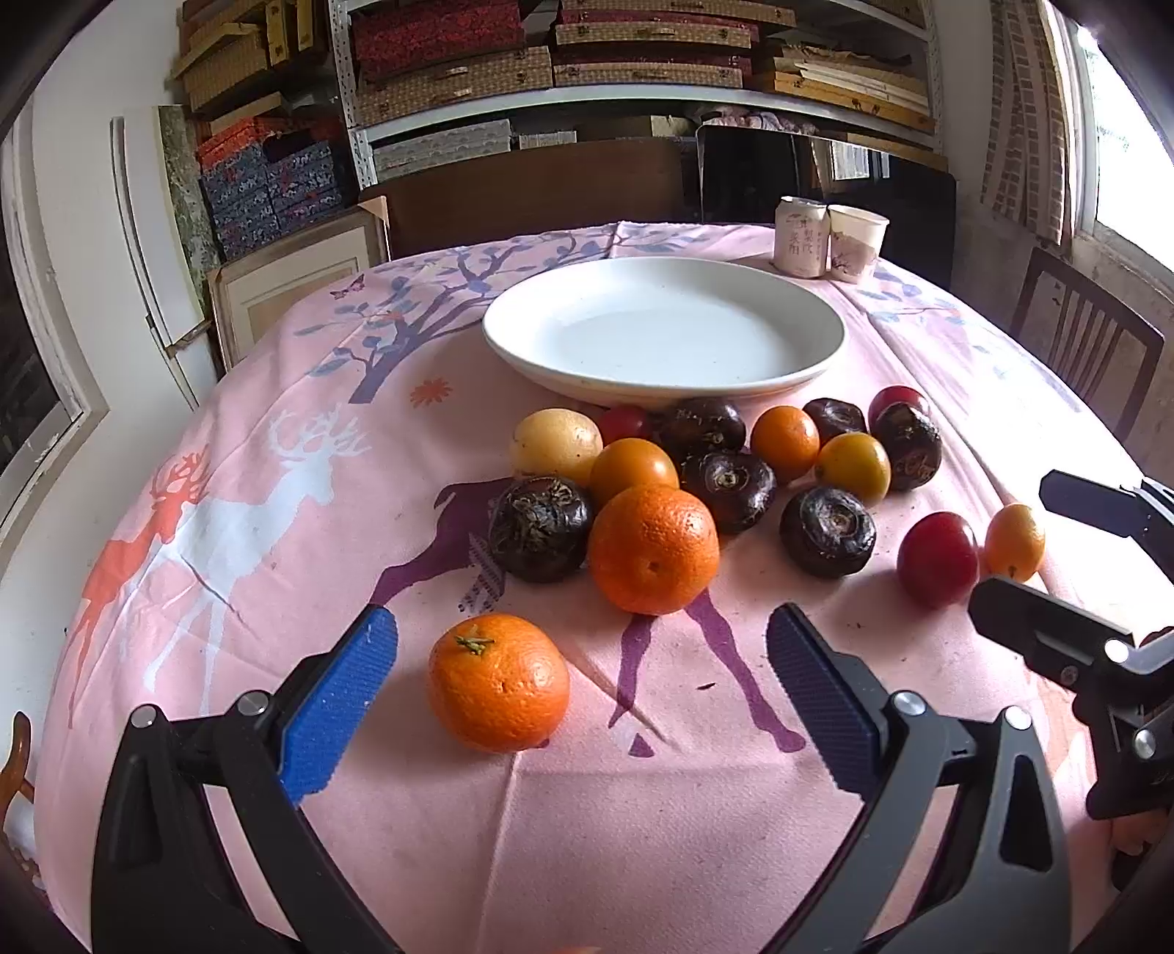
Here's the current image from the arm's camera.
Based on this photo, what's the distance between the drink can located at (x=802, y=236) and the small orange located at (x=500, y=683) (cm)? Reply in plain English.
The segment joining the drink can and the small orange located at (x=500, y=683) has a length of 50.9 centimeters.
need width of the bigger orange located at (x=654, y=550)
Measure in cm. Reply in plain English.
From the image, the width of the bigger orange located at (x=654, y=550) is estimated at 4.6 centimeters.
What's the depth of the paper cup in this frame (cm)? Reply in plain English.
Seen from the camera, the paper cup lies at a depth of 37.9 centimeters.
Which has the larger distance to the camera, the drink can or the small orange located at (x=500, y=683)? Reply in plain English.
Between the drink can and the small orange located at (x=500, y=683), the one lying at greater depth is the drink can.
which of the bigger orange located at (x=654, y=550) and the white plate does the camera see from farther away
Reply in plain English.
Out of the bigger orange located at (x=654, y=550) and the white plate, the one further from the camera is the white plate.
